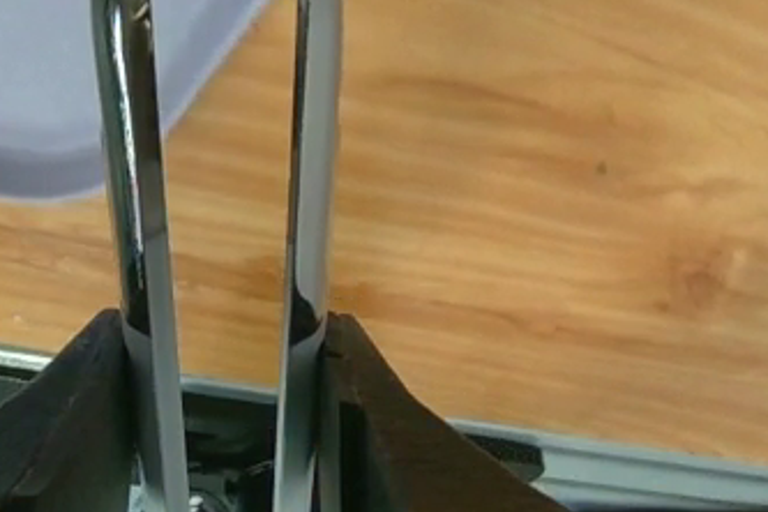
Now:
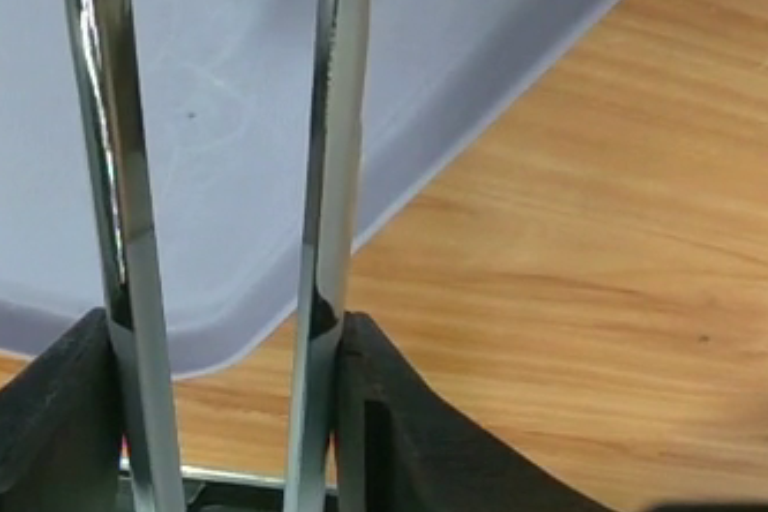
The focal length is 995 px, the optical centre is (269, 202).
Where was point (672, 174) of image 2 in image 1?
out of view
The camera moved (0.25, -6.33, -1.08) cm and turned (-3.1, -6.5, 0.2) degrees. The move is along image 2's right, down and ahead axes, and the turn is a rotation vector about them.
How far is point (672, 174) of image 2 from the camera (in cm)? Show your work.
Same point in image 1: out of view, so can't triangulate
Estimated depth ≈ 21.8 cm
